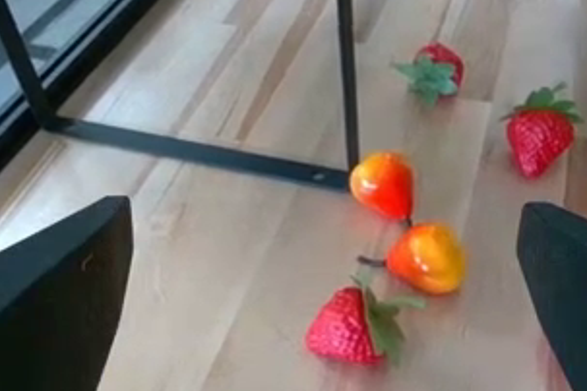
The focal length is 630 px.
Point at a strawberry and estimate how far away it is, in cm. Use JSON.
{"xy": [545, 117], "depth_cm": 32.4}
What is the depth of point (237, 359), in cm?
27.5
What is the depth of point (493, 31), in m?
0.431
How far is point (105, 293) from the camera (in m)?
0.092
